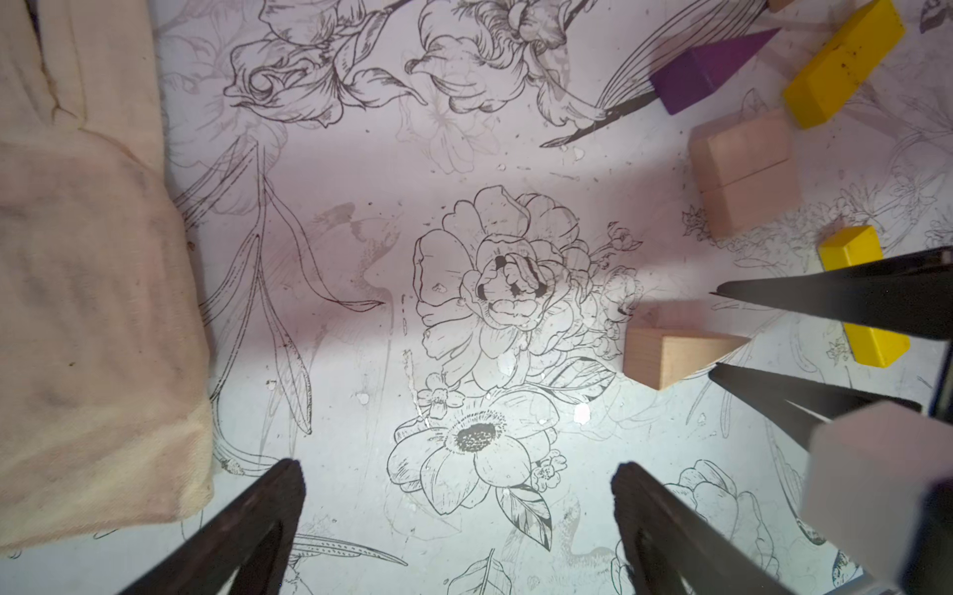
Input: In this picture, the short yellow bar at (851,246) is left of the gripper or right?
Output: Right.
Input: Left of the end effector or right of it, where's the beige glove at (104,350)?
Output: Left.
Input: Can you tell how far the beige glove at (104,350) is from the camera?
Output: 14.3 cm.
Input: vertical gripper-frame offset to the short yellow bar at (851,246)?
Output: Up by 1.4 cm.
